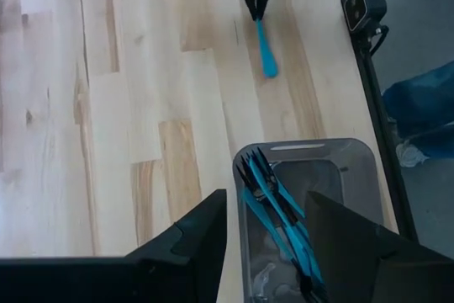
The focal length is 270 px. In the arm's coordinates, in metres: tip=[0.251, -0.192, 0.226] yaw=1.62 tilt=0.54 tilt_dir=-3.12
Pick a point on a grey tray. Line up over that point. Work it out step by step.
Grey tray: pixel (326, 167)
Going straight down, the gripper lands at: (248, 205)
Error right in the picture ≈ 0.098 m
Error up in the picture ≈ 0.046 m
Picture right, in the arm's axes = (cos(yaw), sin(yaw)) = (cos(1.62), sin(1.62)) = (-0.049, 0.999)
Picture up, in the arm's axes = (-sin(yaw), cos(yaw)) = (-0.999, -0.049)
Move = error right × picture right + error up × picture up = 0.098 × (-0.049, 0.999) + 0.046 × (-0.999, -0.049) = (-0.051, 0.096) m
Goal = tip + move = (0.251, -0.192) + (-0.051, 0.096) = (0.200, -0.096) m
Distance to move = √((-0.051)² + 0.096²) = 0.109 m
Lined up already (within 0.02 m)? 0.109 ≥ 0.02, so no
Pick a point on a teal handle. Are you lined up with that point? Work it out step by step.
Teal handle: pixel (270, 70)
Going straight down, the gripper lands at: (248, 205)
Error right in the picture ≈ 0.031 m
Error up in the picture ≈ 0.176 m
Picture right, in the arm's axes = (cos(yaw), sin(yaw)) = (cos(1.62), sin(1.62)) = (-0.049, 0.999)
Picture up, in the arm's axes = (-sin(yaw), cos(yaw)) = (-0.999, -0.049)
Move = error right × picture right + error up × picture up = 0.031 × (-0.049, 0.999) + 0.176 × (-0.999, -0.049) = (-0.177, 0.022) m
Goal = tip + move = (0.251, -0.192) + (-0.177, 0.022) = (0.074, -0.170) m
Distance to move = √((-0.177)² + 0.022²) = 0.178 m
Lined up (within 0.02 m)? 0.178 ≥ 0.02, so no
